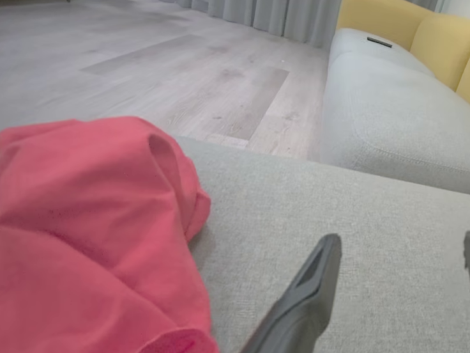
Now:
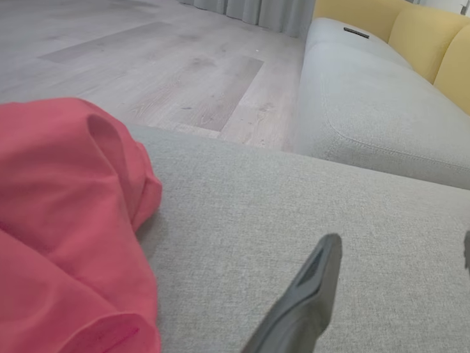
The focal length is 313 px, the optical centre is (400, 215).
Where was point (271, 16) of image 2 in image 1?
[296, 28]
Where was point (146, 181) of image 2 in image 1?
[197, 196]
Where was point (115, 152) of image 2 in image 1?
[172, 169]
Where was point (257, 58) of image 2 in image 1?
[282, 68]
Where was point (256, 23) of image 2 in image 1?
[281, 35]
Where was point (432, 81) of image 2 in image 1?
[455, 89]
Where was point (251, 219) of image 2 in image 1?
[291, 231]
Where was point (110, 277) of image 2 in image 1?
[168, 291]
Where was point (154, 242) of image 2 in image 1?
[203, 254]
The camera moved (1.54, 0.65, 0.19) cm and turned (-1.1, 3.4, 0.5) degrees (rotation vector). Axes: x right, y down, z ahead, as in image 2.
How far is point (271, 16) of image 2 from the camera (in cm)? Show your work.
Same point in image 1: (296, 28)
Lens distortion: small
With the camera's turn undone = (296, 28) rotated by (1.1, -3.4, -0.5) degrees = (272, 16)
Shift in x = 272 - 271 = 1 px, too small to triangulate
Depth ~ 311.0 cm
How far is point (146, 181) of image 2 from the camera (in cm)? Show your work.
Same point in image 1: (197, 196)
Lens distortion: too large to triangulate
Depth ~ 19.5 cm
